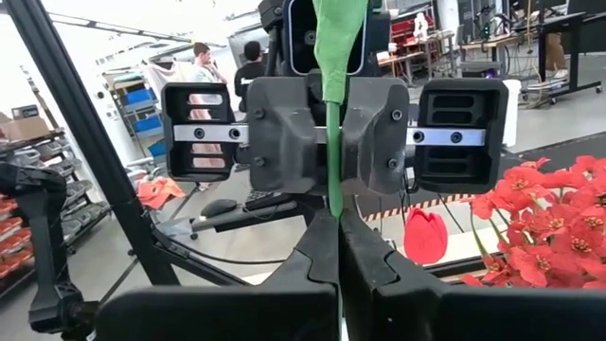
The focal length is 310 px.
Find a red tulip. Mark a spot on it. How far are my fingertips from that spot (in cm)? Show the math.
Where the fingertips would meet: at (336, 224), depth ≈ 10.9 cm
Red tulip: at (426, 235), depth ≈ 23.1 cm
Forward = object depth - fingertip depth = 23.1 - 10.9 = 12.2 cm
Right of the fingertips ≈ 8.0 cm
Down from the fingertips ≈ 3.0 cm
Straight-line distance = sqrt(forward^2 + right^2 + down^2) = sqrt(12.2^2 + 8.0^2 + 3.0^2) = 14.9 cm
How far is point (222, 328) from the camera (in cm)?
3.5
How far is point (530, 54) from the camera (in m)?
4.598
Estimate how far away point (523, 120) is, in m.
3.714
